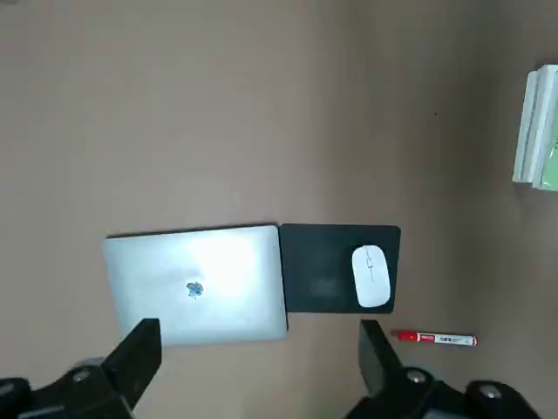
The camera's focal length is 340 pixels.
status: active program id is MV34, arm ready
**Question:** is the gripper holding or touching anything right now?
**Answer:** no, the gripper looks open and empty.

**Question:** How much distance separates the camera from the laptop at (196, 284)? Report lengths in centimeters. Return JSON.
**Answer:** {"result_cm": 59.6}

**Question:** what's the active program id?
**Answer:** the active program id is MV34.

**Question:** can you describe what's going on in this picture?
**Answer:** a closed silver laptop sits on a plain brownish surface next to a dark mouse pad with a mouse on it. a red and white marker lies nearby, and something white and green is partly visible at the right edge. two black gripper fingers poke in from the bottom.

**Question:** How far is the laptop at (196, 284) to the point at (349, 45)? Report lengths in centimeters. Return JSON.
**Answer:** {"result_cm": 46.8}

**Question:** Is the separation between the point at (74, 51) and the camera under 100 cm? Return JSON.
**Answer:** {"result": true}

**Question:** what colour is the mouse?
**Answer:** white

